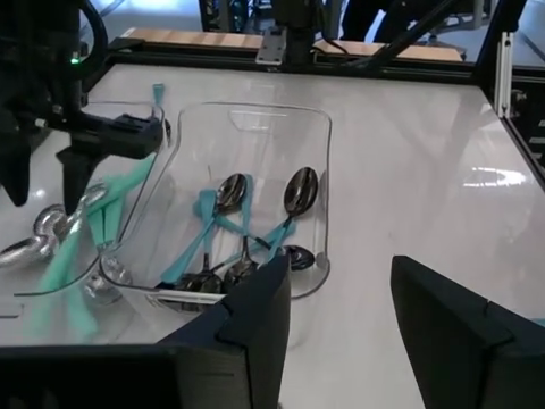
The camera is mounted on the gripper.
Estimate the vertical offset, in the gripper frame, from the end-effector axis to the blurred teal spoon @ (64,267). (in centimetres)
down: 12.3 cm
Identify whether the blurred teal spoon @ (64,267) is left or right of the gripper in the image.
left
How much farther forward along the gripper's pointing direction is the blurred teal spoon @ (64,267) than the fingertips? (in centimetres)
~22.0 cm
